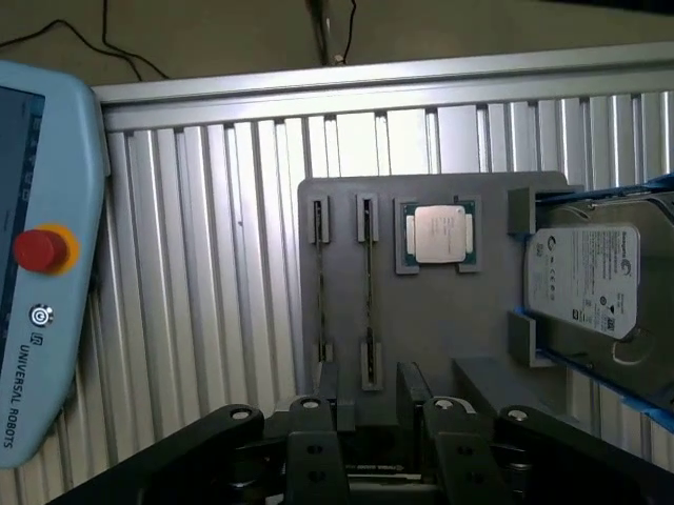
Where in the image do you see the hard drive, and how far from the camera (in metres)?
(583,274), 0.241 metres

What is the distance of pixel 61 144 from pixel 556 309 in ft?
1.176

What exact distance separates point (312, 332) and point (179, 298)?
11.1 cm

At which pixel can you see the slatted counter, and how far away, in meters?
[210,263], 0.332 meters

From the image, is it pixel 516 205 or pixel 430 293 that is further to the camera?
pixel 430 293

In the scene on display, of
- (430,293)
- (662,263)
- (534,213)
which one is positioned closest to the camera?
(662,263)

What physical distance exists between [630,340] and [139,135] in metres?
0.355

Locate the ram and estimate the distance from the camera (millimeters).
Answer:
(367,284), 322 millimeters

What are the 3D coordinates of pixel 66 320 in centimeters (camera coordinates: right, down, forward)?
(-19.5, 4.6, 29.8)

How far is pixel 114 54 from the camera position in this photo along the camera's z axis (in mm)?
1163

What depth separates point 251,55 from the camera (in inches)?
45.26

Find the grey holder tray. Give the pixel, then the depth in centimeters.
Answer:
(420, 327), 32.4 centimeters

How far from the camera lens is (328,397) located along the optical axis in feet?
0.392

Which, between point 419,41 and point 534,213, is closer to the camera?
point 534,213

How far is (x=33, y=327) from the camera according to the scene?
29.9 centimetres

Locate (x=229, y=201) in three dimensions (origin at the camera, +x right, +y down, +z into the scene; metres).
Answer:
(-0.085, -0.044, 0.330)

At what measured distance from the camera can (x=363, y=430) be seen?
0.990 ft

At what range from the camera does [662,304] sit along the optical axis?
185 millimetres

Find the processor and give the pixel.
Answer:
(437, 230)

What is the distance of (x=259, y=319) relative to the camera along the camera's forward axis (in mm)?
333

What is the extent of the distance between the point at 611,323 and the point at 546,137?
0.168 metres

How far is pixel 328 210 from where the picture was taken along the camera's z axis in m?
0.308
